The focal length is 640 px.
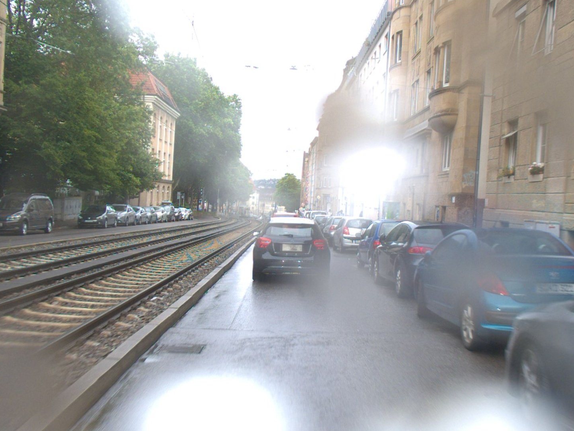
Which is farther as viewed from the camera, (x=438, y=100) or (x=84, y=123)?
(x=84, y=123)

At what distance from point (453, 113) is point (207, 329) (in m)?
19.9

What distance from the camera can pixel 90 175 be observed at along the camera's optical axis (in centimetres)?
3972

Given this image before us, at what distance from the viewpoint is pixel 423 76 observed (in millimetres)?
33534

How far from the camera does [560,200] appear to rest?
52.1 ft

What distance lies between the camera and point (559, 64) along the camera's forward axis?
643 inches

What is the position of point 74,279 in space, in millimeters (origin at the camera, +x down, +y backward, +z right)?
(1267, -13355, -4386)

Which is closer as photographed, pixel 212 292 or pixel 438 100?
pixel 212 292

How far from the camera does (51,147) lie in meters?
36.3

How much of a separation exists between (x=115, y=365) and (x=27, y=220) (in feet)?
83.2

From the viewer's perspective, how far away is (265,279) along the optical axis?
1390 centimetres

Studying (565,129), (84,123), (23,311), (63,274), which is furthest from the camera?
(84,123)

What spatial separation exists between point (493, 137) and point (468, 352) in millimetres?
15194

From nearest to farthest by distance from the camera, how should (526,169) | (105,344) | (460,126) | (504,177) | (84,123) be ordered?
(105,344) < (526,169) < (504,177) < (460,126) < (84,123)

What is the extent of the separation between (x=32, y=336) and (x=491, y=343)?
216 inches

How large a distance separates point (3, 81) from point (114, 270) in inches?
926

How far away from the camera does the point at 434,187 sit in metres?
29.6

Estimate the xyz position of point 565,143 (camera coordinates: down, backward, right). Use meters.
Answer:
(-1.69, -15.80, 6.88)

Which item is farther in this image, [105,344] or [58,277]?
[58,277]

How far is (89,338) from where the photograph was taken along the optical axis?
25.2 feet

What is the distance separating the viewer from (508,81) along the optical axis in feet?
66.3

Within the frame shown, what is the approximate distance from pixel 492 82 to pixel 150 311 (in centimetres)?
1897

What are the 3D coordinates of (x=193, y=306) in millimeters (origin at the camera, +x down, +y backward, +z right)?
(1376, -10294, -1489)
